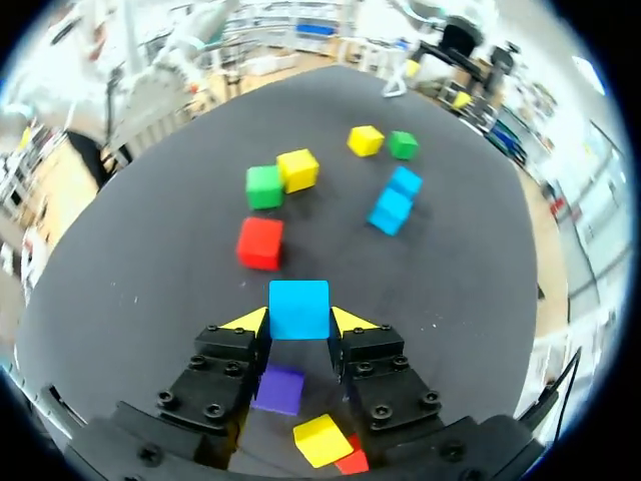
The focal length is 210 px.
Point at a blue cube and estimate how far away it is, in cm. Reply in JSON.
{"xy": [299, 309], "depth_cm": 9.8}
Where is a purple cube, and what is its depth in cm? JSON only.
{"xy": [278, 390], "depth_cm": 10.3}
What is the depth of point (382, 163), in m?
0.263
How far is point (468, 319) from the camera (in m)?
0.161
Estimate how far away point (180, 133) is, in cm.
27.0
